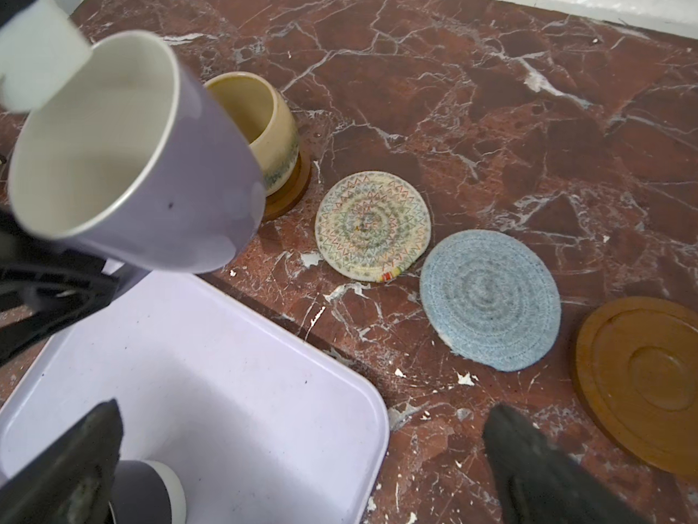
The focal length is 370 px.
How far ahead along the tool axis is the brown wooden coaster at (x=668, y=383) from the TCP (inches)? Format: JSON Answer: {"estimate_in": 4.7}
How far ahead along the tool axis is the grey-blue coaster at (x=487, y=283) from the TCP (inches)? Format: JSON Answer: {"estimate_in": 7.4}
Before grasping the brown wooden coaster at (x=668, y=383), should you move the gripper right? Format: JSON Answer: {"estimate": true}
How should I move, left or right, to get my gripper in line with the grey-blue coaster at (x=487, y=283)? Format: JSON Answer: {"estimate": "right"}
